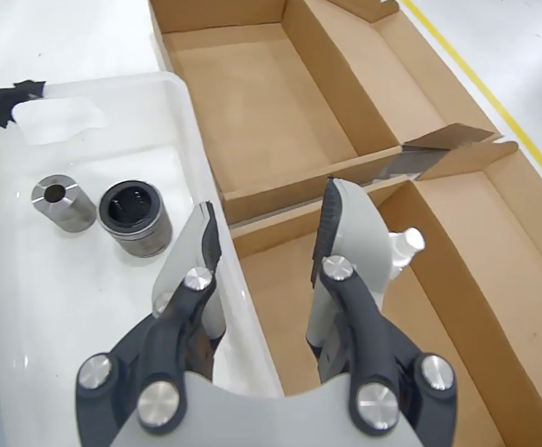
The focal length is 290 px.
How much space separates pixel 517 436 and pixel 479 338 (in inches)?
3.95

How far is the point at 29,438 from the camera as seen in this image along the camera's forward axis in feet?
0.763

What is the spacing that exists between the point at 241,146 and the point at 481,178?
33.8cm

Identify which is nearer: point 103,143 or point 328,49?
point 103,143

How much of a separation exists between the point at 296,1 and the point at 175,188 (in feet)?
1.092

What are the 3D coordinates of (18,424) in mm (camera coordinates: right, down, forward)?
(-206, 164, 234)

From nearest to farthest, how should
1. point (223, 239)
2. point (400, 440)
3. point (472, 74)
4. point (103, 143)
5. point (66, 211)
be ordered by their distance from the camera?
point (400, 440) → point (223, 239) → point (66, 211) → point (103, 143) → point (472, 74)

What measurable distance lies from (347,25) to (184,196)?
0.367 metres

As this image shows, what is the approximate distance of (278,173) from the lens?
0.352 m

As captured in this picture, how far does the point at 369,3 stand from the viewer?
1.554ft

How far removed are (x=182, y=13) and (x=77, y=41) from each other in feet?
0.488

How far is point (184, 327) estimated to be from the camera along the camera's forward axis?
0.252ft

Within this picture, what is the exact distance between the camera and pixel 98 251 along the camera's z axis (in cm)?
29.3

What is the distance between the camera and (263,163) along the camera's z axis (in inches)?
13.91

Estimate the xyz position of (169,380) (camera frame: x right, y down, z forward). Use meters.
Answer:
(-0.022, 0.033, 0.064)

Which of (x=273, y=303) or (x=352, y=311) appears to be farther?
(x=273, y=303)

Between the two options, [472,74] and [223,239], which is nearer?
[223,239]

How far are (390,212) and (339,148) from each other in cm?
10.8

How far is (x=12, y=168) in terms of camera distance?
30.1 cm

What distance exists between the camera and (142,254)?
283 millimetres

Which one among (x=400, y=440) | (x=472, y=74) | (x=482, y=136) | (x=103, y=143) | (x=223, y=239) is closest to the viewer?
(x=400, y=440)

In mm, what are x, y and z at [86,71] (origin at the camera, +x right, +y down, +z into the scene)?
(-243, -198, 367)

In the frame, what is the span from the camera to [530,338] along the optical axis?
0.269 metres
